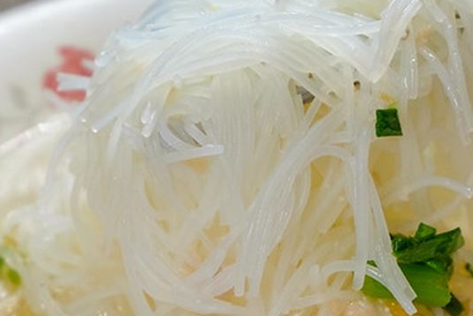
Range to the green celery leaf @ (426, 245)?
30.2 cm
